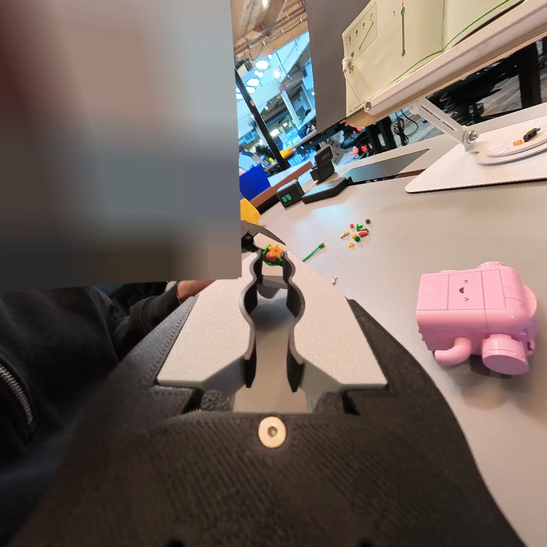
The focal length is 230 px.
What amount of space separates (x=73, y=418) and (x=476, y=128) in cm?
70.4

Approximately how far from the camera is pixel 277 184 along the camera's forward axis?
3.038 ft

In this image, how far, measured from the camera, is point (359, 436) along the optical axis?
49 millimetres

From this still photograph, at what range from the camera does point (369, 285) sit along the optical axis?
24.1 centimetres

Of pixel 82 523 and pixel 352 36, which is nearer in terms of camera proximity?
pixel 82 523

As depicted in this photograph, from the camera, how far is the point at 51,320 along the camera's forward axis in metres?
0.234

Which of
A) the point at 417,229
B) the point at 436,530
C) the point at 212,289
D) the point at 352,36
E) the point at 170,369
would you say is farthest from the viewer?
the point at 352,36

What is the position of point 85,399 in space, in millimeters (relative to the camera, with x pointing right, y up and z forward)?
(-188, -126, 229)

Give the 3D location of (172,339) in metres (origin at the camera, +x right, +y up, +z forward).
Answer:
(-0.033, -0.022, 0.076)

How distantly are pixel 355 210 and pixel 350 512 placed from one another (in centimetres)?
43.8

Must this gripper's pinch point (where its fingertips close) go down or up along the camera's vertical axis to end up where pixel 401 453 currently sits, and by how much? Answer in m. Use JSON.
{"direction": "down", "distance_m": 0.051}

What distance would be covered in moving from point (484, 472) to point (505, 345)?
0.058 meters

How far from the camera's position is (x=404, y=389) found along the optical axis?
6.2 cm

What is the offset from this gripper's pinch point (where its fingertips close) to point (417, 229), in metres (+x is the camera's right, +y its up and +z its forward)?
(0.171, 0.038, 0.121)

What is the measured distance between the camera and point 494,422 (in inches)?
4.44

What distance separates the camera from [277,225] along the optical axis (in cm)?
64.0

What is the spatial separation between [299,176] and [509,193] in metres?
0.788

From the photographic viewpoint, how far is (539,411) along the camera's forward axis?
10.8 centimetres

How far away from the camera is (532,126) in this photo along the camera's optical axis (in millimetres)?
304

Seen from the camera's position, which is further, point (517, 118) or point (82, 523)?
point (517, 118)

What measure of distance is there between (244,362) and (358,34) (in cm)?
42.1

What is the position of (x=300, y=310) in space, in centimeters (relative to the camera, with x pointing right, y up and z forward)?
(1.1, -1.6, 9.7)

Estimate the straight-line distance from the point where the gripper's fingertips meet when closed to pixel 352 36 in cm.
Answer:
35.3

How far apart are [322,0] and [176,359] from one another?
0.509 metres

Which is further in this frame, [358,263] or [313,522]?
[358,263]

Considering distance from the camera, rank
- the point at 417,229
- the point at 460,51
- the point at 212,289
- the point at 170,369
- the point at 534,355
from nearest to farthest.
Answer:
the point at 170,369 → the point at 212,289 → the point at 534,355 → the point at 460,51 → the point at 417,229

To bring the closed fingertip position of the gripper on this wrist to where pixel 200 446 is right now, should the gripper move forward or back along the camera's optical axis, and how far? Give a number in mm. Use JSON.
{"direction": "back", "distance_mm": 105}
